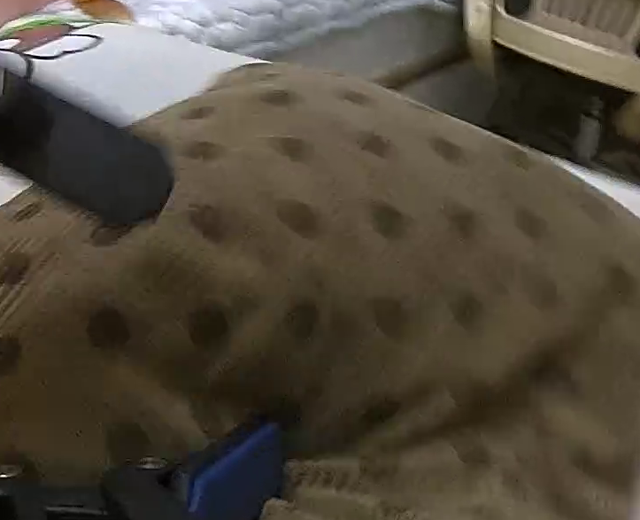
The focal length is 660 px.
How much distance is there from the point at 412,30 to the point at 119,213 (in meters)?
0.95

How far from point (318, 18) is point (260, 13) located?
3.98 inches

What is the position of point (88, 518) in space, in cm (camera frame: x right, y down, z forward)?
(-3.5, 3.6, 8.5)

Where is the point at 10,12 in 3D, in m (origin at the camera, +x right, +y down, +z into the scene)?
(-0.329, -0.246, 0.592)

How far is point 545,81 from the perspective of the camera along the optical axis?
3.413 feet

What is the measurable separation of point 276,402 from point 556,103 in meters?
1.23

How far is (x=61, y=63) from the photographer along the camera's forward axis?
39.9 cm

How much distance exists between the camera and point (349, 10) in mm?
818

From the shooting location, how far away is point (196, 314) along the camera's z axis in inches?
5.85

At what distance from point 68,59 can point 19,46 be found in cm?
6.5

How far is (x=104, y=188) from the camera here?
0.11m

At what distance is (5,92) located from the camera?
0.10 m

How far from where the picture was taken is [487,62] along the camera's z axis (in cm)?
102.2

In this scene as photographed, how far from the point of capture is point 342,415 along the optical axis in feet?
0.52

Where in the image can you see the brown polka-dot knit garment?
(317, 292)
